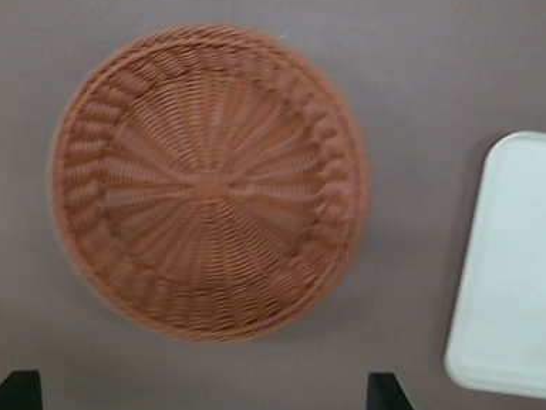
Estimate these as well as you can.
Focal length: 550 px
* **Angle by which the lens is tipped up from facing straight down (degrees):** 10 degrees
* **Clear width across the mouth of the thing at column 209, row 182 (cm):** 27 cm
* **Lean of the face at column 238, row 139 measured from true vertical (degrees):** 88 degrees
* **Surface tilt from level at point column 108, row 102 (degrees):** 58 degrees
